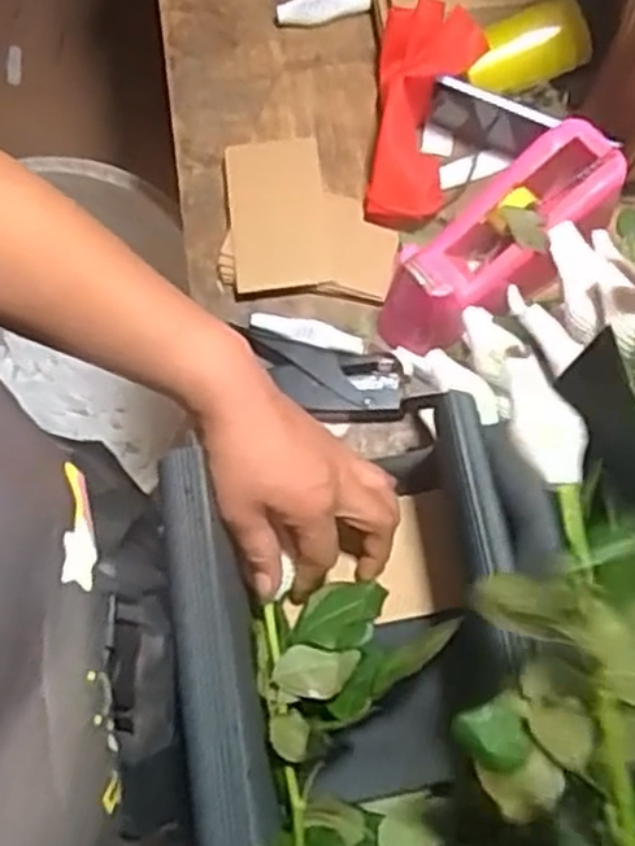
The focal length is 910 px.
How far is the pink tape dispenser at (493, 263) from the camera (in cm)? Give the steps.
Edge pixels: (386, 344), (620, 147)
True span ≈ 22.8 cm
Span in the image = √((620 - 386)² + (344 - 147)²) = 306 px
Depth = focal length · true span / span in the image = 910 · 22.8 / 306 = 67.8 cm
